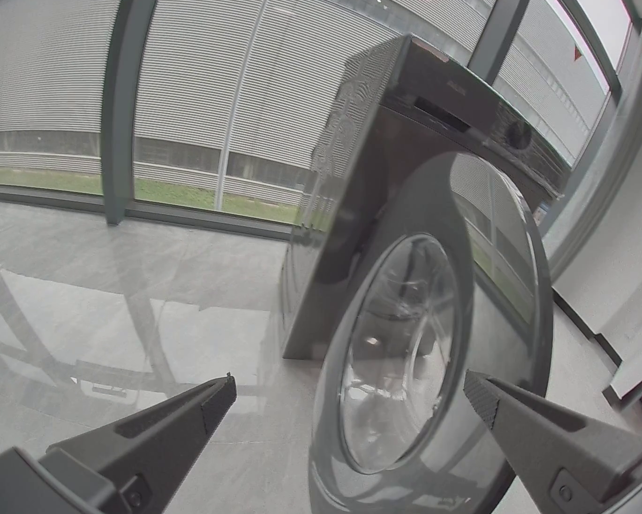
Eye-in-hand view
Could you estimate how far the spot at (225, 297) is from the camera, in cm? Around 85.6 cm
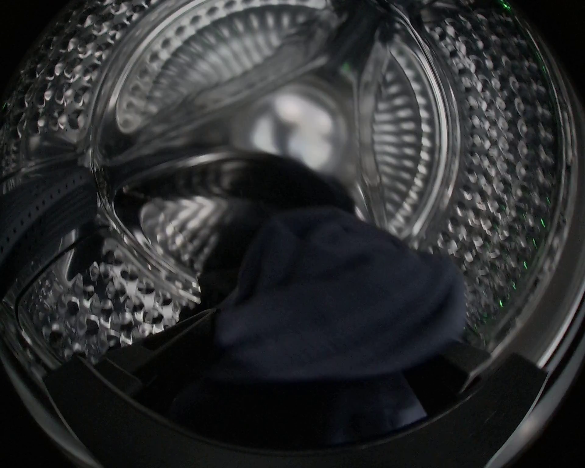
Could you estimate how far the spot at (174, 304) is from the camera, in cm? Around 17.1 cm
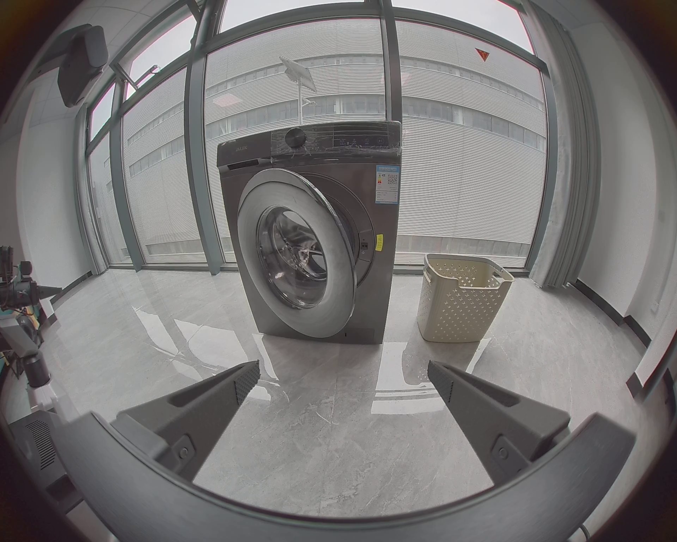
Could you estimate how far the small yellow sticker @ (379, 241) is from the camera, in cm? Around 56.2 cm
